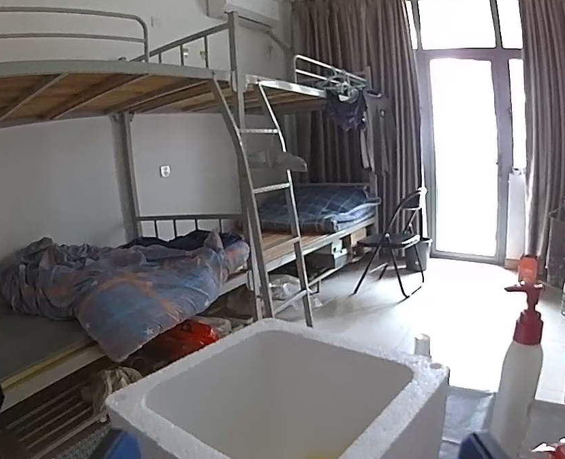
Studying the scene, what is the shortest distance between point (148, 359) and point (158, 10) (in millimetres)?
2538

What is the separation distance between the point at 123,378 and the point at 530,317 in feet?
5.669

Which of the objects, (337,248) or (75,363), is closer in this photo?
(75,363)

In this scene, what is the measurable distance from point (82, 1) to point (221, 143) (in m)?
1.691

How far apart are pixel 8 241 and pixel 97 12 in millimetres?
1321

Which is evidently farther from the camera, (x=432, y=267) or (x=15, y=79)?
(x=432, y=267)

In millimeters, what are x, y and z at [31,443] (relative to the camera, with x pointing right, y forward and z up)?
(-1064, 1330, -816)

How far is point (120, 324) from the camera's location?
54.14 inches

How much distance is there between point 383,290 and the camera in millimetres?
3077

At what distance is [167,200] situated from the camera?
2995 millimetres

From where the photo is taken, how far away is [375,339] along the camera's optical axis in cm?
227.6

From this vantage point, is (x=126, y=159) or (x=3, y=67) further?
(x=126, y=159)

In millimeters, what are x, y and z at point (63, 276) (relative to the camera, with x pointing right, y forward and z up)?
(-979, 1679, -168)

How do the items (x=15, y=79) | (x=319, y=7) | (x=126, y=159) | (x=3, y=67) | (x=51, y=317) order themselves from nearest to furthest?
(x=3, y=67)
(x=15, y=79)
(x=51, y=317)
(x=126, y=159)
(x=319, y=7)

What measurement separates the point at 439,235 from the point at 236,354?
387.0 centimetres

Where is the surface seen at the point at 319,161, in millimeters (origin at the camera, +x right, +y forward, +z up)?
(365, 4214, 699)

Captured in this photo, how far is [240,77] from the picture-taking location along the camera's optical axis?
205.0 centimetres

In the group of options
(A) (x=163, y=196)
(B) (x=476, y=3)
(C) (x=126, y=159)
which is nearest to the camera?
(C) (x=126, y=159)

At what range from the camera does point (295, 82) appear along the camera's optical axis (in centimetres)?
265.7

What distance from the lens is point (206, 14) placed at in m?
3.239

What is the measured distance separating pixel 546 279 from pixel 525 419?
3.225m

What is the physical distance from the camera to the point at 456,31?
3.457m

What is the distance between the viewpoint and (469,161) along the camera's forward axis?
3605 millimetres
